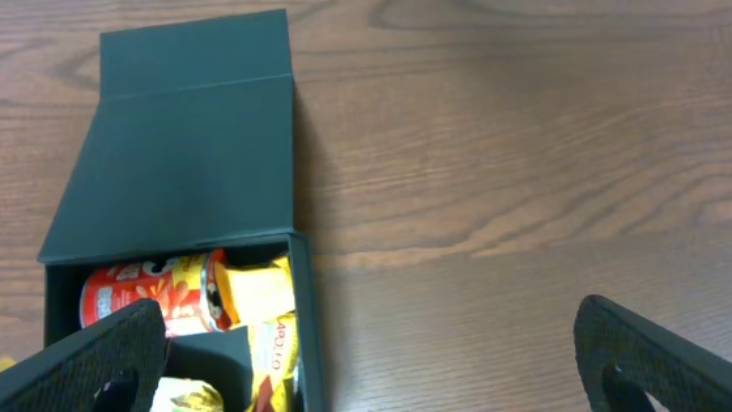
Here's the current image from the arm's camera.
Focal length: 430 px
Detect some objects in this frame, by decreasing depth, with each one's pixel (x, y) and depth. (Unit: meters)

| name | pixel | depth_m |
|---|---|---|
| black box | [187, 147] | 0.387 |
| yellow snack packet | [273, 344] | 0.364 |
| yellow snack packet | [259, 294] | 0.363 |
| red cylindrical can | [192, 294] | 0.329 |

